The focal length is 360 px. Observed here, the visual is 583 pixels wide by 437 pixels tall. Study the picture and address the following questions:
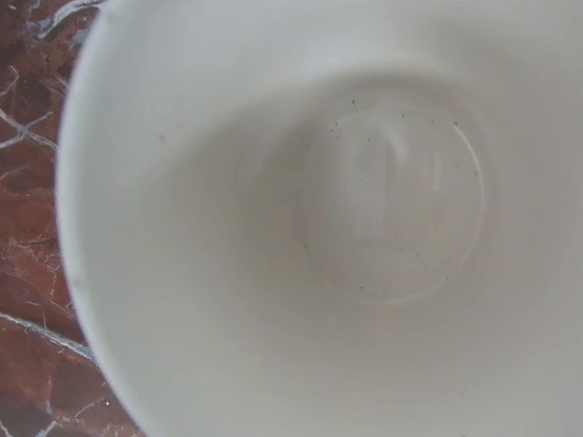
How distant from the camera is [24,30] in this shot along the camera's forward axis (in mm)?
270

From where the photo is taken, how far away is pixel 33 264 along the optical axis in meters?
0.265

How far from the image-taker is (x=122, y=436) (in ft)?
0.817

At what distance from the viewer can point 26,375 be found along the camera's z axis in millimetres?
264

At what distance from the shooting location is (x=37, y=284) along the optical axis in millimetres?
264

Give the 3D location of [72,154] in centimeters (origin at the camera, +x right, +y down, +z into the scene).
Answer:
(-3.1, -0.8, 6.0)

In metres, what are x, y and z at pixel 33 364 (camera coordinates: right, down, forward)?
(-0.166, 0.092, 0.263)

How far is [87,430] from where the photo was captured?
0.834 feet

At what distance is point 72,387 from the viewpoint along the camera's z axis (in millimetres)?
257

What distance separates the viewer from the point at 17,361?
265 mm

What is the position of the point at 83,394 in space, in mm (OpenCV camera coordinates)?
(-134, 110, 255)

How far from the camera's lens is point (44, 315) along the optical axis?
0.262 metres
